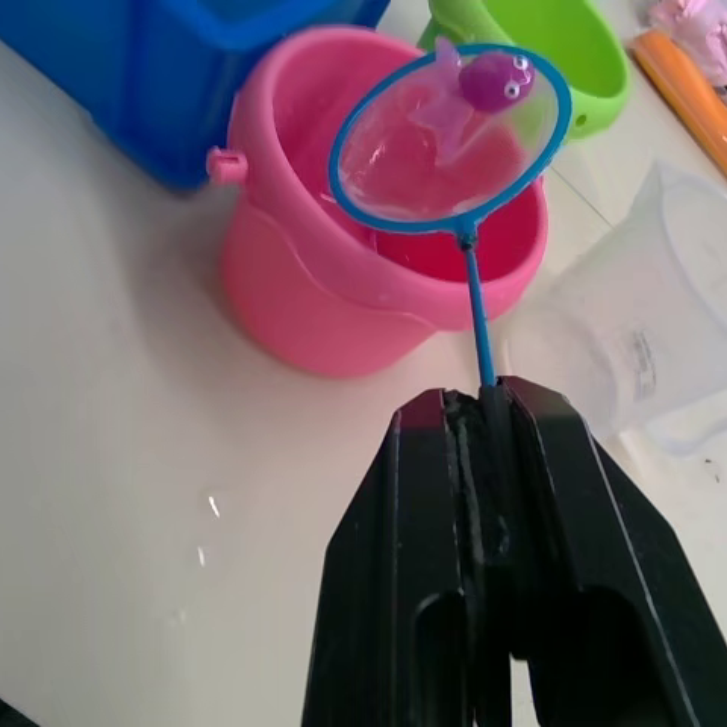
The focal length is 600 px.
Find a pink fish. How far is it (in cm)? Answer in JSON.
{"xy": [491, 79], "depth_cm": 18.4}
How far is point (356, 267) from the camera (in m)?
0.184
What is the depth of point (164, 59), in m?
0.206
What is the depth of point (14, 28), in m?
0.233
